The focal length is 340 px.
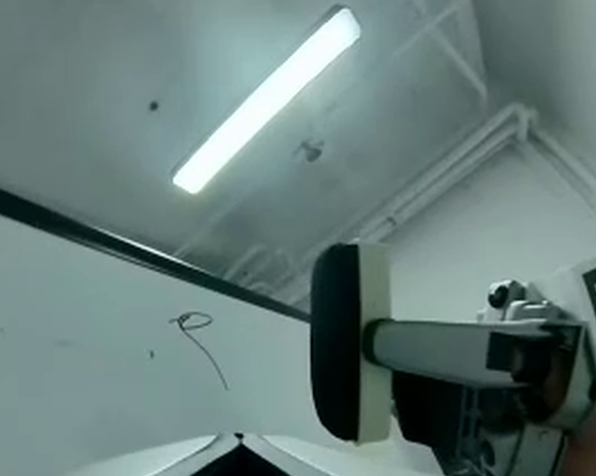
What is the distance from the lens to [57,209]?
2.26 m

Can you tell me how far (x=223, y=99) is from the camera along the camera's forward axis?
235.0cm

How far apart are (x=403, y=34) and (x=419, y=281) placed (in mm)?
2016

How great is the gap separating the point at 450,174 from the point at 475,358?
2.88 metres

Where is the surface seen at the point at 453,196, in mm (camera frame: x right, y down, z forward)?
(1383, -377, 2991)

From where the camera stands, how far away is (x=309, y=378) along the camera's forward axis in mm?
382

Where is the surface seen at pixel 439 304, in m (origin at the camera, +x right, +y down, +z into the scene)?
(1.198, 0.539, 2.792)

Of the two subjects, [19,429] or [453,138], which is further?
[453,138]

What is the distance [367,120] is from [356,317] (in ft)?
9.91

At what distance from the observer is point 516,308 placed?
21.2cm

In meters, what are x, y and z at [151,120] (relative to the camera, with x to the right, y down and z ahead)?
(-1.006, -0.858, 2.203)

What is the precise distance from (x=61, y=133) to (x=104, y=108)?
34.2 cm

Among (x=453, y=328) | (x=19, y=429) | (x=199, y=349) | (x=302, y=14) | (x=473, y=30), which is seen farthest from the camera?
(x=473, y=30)

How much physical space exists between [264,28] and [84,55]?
1.15m

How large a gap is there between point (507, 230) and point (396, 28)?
5.922 feet

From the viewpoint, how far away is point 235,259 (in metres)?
3.45

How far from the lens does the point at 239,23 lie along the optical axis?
1.99m

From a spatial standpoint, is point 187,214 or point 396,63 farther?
point 187,214

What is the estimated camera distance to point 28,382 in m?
0.11

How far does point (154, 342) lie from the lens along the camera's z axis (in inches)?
8.03

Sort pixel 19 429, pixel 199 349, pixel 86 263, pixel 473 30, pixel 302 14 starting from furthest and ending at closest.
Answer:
pixel 473 30, pixel 302 14, pixel 199 349, pixel 86 263, pixel 19 429

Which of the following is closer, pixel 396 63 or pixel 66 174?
pixel 66 174

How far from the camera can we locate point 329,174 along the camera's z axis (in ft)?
10.52
